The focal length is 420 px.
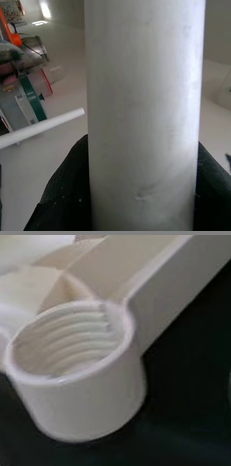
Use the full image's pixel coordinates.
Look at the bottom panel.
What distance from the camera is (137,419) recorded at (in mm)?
172

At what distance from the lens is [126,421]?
0.168 meters

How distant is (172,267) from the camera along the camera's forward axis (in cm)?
19.9

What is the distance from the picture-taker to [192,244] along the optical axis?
8.18 inches

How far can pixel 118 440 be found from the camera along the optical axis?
0.600 feet

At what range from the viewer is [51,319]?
167 mm

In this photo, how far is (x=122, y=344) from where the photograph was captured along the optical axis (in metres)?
0.154

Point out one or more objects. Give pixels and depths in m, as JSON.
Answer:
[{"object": "socket", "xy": [72, 349], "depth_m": 0.173}]
